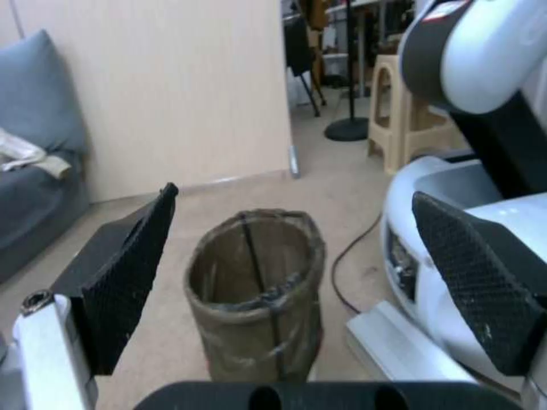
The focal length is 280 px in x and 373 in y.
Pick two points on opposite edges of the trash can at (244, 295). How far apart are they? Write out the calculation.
True size ≈ 20.8 cm
Edges: (186, 294), (318, 297)
Size in the image = √((318 − 186)² + (297 − 294)²) = 132 px
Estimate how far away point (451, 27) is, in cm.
45.2
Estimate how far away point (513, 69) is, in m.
0.416
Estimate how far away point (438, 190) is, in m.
0.659
